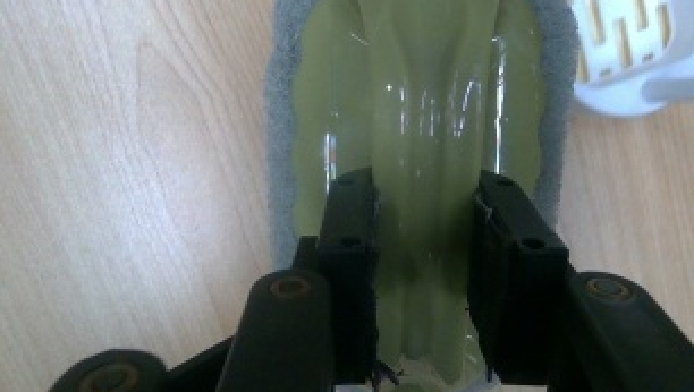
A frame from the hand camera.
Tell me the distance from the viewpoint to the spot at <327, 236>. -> Maybe 0.079 m.
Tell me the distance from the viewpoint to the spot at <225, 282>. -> Maybe 0.181 m.
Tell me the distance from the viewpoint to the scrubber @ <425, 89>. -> Maybe 0.091 m.
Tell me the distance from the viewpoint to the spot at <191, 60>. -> Maybe 0.165 m.
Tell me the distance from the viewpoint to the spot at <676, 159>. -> Maybe 0.194 m.
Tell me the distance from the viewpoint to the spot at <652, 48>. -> Maybe 0.170 m.
